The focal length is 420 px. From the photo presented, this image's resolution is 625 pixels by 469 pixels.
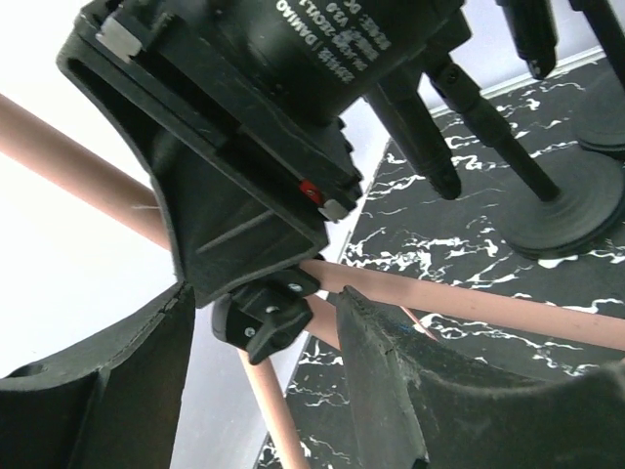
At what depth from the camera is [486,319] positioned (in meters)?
0.191

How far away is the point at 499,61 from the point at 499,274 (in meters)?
0.323

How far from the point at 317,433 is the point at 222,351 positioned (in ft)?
0.509

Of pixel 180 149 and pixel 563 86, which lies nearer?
pixel 180 149

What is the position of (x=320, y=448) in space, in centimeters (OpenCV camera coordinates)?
(0.8, 23.3, 45.7)

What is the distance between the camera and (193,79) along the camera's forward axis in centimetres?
10.8

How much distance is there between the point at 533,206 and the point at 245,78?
0.373 m

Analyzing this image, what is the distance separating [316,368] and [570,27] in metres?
0.505

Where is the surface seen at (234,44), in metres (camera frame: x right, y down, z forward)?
(-0.021, -0.051, 0.113)

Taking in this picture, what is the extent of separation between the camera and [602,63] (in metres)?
0.469

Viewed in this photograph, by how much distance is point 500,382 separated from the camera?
0.064 metres

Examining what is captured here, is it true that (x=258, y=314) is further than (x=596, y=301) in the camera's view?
No

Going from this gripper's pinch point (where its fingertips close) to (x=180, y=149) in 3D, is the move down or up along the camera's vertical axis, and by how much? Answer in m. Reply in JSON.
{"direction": "up", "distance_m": 0.046}

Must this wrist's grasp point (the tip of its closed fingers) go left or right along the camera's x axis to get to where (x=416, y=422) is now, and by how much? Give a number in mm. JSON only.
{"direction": "right", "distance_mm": 34}

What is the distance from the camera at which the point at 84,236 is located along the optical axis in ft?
1.496

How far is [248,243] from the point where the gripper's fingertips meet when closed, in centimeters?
2.1

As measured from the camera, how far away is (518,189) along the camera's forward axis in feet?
1.440

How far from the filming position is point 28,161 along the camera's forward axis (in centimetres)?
14.8

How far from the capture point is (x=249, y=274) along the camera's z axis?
169 mm

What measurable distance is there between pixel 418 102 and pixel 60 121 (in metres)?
0.384

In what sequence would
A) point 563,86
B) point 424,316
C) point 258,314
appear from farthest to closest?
point 563,86 > point 424,316 > point 258,314

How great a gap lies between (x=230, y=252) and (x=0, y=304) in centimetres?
38.1

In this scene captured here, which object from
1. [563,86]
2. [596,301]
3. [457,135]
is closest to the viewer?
[596,301]

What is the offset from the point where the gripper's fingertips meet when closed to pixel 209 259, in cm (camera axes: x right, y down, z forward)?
(-2.4, -0.9, 1.8)

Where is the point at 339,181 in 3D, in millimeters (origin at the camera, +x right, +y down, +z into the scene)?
(8, -16, 131)

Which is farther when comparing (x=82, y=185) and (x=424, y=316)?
(x=424, y=316)

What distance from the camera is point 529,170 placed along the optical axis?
376mm
